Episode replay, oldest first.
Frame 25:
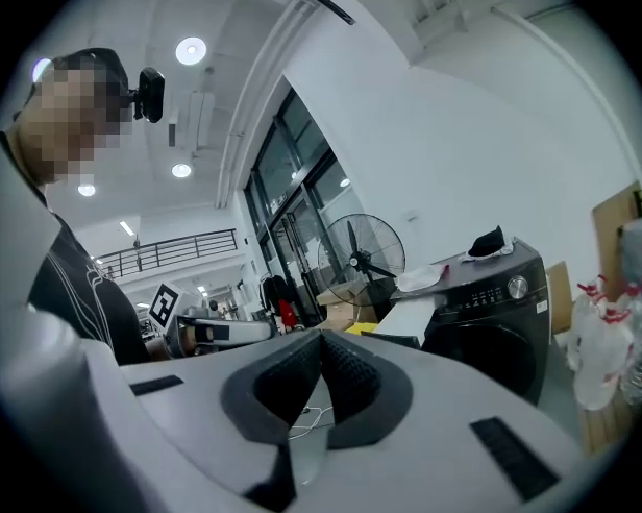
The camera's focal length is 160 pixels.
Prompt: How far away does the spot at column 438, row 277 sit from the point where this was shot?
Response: 0.53 m

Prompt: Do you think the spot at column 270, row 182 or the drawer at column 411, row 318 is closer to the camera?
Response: the drawer at column 411, row 318

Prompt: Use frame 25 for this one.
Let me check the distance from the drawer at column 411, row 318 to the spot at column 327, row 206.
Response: 2.18 m

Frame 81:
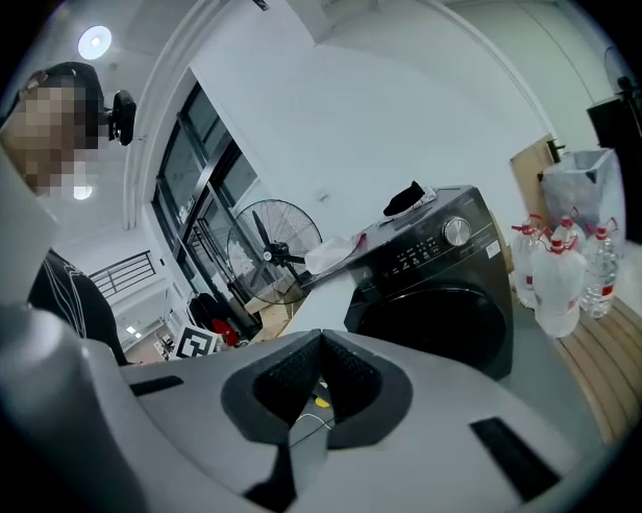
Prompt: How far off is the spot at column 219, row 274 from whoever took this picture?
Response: 2.59 m

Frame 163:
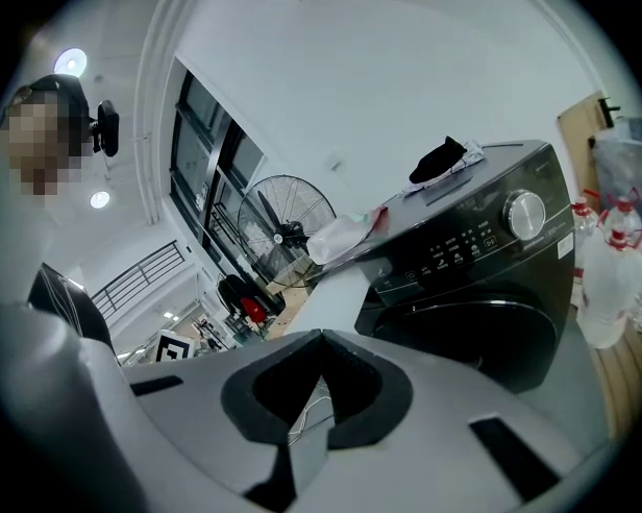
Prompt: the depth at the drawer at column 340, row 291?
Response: 0.35 m

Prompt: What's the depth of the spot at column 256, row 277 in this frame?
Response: 3.17 m

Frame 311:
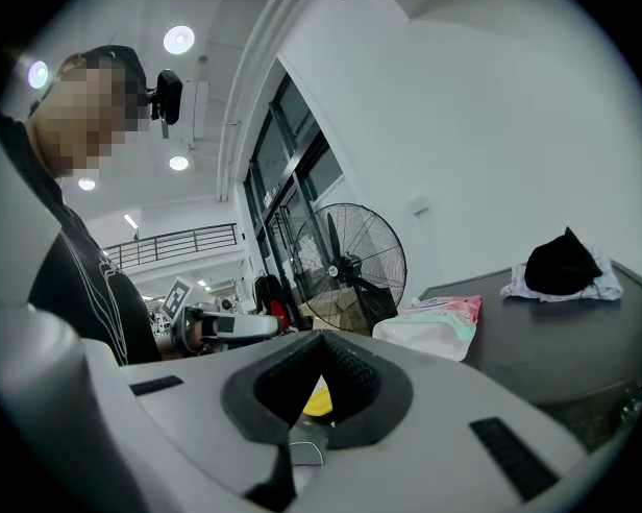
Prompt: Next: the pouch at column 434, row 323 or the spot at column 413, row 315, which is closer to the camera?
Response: the pouch at column 434, row 323

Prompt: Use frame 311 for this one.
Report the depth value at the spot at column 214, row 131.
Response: 3.13 m

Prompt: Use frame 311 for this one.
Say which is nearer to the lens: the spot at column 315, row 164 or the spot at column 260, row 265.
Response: the spot at column 315, row 164

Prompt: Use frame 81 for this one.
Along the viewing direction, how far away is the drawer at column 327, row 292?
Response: 0.47 m

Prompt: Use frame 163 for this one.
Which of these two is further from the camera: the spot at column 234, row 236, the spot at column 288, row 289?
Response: the spot at column 234, row 236

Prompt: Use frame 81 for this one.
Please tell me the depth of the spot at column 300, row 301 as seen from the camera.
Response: 1.62 m

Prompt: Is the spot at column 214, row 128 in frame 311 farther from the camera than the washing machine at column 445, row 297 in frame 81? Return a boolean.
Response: true

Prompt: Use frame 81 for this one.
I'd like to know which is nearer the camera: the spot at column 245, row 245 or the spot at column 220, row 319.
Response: the spot at column 245, row 245

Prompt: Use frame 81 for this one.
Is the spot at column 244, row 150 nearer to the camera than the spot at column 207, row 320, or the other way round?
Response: the spot at column 244, row 150

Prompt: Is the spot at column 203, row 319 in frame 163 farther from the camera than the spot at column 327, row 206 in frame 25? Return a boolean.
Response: true

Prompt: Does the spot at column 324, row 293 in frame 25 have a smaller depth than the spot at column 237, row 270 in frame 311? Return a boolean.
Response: true

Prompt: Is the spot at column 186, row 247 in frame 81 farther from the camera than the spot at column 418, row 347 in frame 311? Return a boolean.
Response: true

